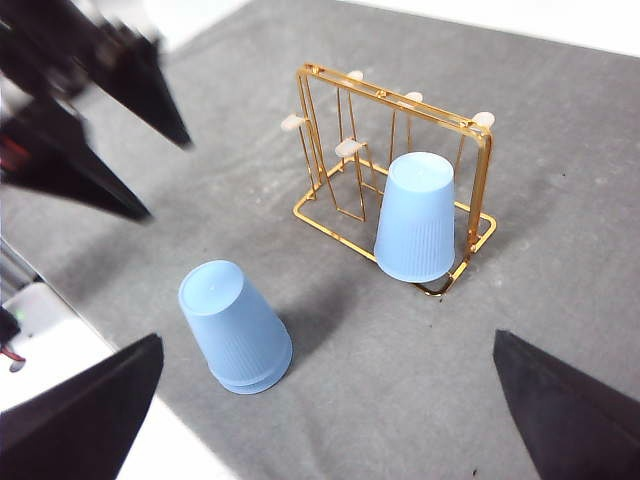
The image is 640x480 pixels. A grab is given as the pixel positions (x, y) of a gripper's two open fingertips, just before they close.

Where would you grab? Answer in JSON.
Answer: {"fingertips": [[391, 136], [413, 118]]}

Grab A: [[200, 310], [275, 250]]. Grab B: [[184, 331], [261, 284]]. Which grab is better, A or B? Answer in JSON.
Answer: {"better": "B", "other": "finger_hits_object"}

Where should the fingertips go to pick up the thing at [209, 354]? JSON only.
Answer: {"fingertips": [[183, 341], [267, 284]]}

